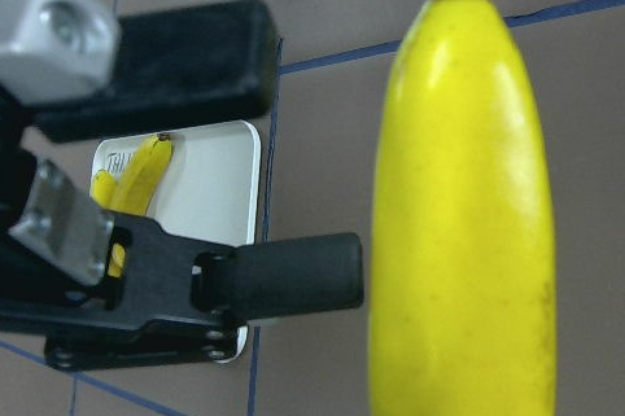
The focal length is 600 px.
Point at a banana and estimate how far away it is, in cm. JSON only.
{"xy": [462, 319], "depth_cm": 12.0}
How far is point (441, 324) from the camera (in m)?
0.12
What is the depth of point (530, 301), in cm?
12.4
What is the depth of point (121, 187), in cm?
77.8
